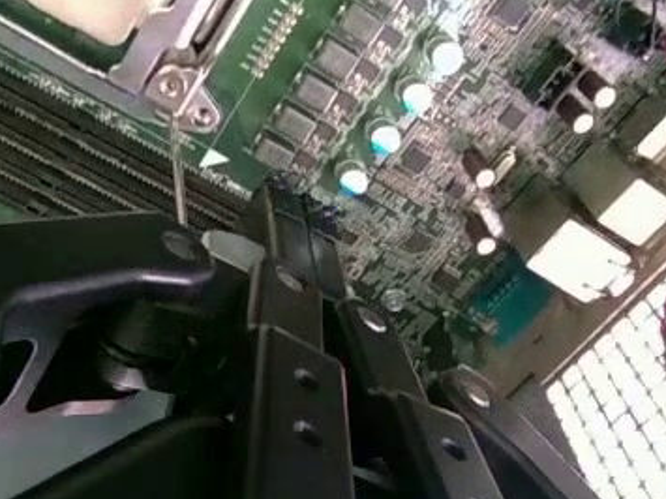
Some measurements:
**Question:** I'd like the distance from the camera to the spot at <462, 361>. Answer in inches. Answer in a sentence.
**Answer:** Along the camera's viewing axis, the spot at <462, 361> is 9 in out.

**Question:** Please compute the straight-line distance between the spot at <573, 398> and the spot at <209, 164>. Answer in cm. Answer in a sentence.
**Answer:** In the real scene, the spot at <573, 398> and the spot at <209, 164> are separated by 12 cm, point to point.

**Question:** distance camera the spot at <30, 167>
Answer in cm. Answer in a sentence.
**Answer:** Looking through the camera, the spot at <30, 167> is about 21 cm away.

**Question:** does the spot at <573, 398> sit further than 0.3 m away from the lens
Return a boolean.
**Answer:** False

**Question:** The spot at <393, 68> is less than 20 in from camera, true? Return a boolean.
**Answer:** True

